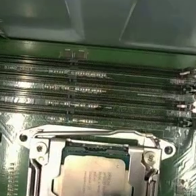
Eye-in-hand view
3D dist the cpu seen at <86, 184> to the spot at pixel <2, 163> = 56mm
measured depth of the cpu seen at <86, 184> = 164mm
distance camera to the spot at pixel <107, 147> = 167mm
the spot at pixel <110, 129> depth from viewpoint = 171mm
the spot at pixel <15, 122> camera depth = 172mm
